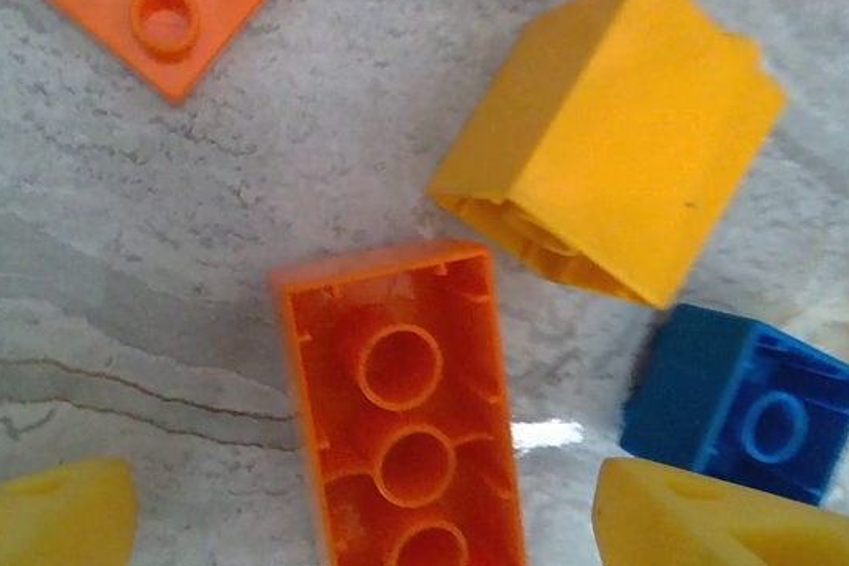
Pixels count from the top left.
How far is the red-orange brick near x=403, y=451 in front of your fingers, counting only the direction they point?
around 1.0 cm
